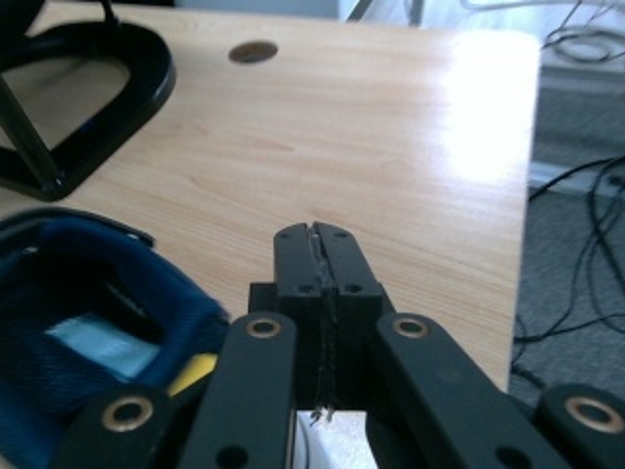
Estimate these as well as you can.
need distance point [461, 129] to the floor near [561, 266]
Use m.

0.857 m

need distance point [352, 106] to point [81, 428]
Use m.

0.317 m

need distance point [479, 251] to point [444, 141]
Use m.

0.097 m

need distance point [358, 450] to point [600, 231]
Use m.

1.130 m

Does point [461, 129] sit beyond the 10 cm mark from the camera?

yes

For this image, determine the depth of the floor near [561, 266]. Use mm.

1018 mm

